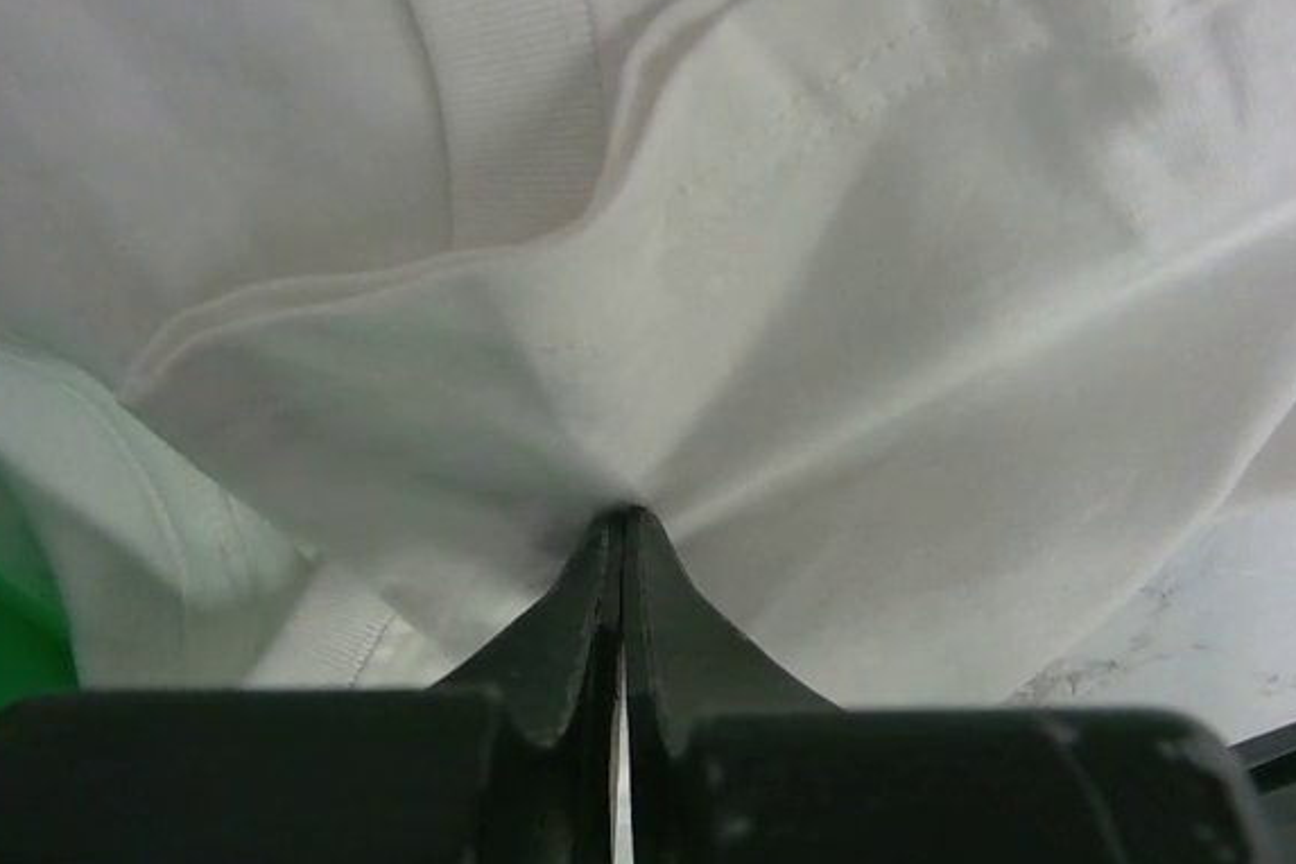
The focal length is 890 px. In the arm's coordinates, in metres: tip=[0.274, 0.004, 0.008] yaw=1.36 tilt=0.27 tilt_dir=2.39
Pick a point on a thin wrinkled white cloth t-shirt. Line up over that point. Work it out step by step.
Thin wrinkled white cloth t-shirt: pixel (874, 229)
Going straight down, the gripper lands at: (622, 530)
Error right in the picture ≈ 0.037 m
Error up in the picture ≈ 0.050 m
Picture right, in the arm's axes = (cos(yaw), sin(yaw)) = (cos(1.36), sin(1.36)) = (0.209, 0.978)
Picture up, in the arm's axes = (-sin(yaw), cos(yaw)) = (-0.978, 0.209)
Move = error right × picture right + error up × picture up = 0.037 × (0.209, 0.978) + 0.050 × (-0.978, 0.209) = (-0.041, 0.047) m
Goal = tip + move = (0.274, 0.004) + (-0.041, 0.047) = (0.233, 0.051) m
Length of the move = √((-0.041)² + 0.047²) = 0.062 m
Already lined up (within 0.02 m)? 0.062 ≥ 0.02, so no
